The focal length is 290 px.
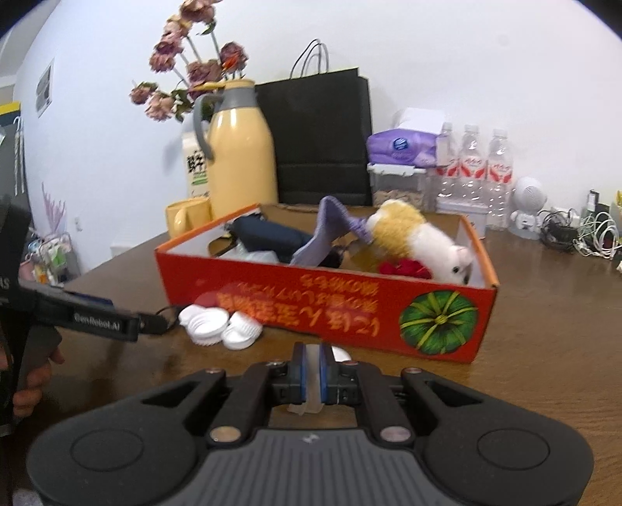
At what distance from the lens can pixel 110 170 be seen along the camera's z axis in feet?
3.177

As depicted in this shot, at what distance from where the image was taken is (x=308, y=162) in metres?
0.576

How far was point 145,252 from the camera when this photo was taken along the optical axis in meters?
0.515

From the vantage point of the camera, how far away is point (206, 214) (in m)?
0.542

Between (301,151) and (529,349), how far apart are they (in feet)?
1.794

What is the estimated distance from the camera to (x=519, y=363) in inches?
7.63

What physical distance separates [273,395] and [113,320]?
0.464 ft

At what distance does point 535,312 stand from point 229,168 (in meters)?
0.523

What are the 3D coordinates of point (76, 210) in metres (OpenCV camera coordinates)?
(-1.335, -0.399, 1.197)

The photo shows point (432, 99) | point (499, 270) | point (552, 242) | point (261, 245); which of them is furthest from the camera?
point (432, 99)

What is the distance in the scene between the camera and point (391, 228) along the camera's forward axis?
10.45 inches

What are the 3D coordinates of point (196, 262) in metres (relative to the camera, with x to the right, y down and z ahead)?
(-0.109, -0.018, 0.259)

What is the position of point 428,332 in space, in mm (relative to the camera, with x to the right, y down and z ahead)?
(88, 39, 204)

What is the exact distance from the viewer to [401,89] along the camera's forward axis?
522mm

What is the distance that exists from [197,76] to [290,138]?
0.838 feet

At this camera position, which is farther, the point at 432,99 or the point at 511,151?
the point at 432,99

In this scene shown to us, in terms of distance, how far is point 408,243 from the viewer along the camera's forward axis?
263mm

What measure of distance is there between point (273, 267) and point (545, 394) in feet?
0.805

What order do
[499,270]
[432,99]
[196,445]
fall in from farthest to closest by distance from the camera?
[432,99]
[499,270]
[196,445]

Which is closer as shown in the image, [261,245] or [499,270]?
[261,245]

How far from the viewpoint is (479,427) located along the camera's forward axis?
53 millimetres

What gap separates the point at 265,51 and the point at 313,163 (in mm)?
380

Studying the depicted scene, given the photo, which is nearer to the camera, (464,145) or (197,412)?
(197,412)
